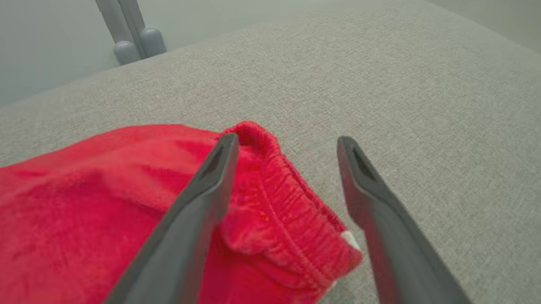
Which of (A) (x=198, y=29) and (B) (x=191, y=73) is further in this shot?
(A) (x=198, y=29)

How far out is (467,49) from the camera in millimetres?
281

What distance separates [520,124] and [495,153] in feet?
0.174

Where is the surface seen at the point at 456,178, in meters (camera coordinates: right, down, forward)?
(0.128, 0.019, 0.182)

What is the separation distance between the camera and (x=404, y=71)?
0.816ft

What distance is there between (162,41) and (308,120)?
1.499 ft

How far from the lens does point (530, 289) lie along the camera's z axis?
146 millimetres

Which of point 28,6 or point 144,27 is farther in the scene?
point 144,27

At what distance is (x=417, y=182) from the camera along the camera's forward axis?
7.00 inches

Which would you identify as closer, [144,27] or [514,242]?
[514,242]

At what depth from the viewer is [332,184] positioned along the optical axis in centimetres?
17.4

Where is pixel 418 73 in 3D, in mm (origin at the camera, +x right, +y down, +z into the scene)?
(143, -76, 249)

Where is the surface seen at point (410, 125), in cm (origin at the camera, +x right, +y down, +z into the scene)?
(11.0, -2.1, 20.7)

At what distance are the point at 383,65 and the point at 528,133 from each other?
0.438 ft

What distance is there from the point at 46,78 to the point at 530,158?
0.661 meters

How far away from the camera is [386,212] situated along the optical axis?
0.238 ft

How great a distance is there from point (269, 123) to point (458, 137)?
0.487 ft

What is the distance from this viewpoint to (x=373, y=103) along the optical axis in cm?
21.9

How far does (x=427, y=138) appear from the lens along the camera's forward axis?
0.200 m

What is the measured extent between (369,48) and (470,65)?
10.5cm

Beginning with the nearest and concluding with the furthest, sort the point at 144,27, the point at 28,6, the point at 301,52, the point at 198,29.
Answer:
1. the point at 301,52
2. the point at 28,6
3. the point at 144,27
4. the point at 198,29

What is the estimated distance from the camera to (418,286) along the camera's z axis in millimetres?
58

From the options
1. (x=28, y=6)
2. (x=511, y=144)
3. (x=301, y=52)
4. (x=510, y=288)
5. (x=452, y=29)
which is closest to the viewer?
(x=510, y=288)
